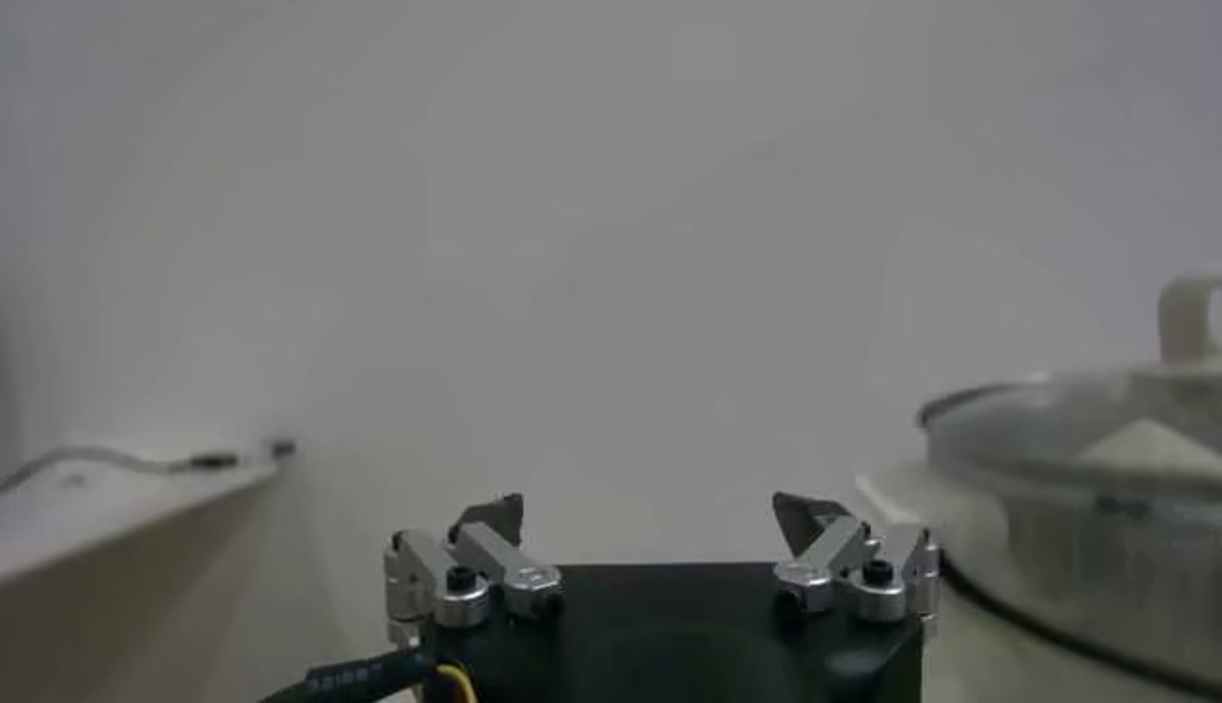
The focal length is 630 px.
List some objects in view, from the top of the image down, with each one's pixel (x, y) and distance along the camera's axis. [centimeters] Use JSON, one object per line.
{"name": "black cable", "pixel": [279, 449], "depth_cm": 59.6}
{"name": "white shelf", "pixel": [69, 509], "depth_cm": 44.8}
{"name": "pot with glass lid", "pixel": [1095, 514], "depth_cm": 21.7}
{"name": "black cable", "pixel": [953, 577], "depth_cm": 29.4}

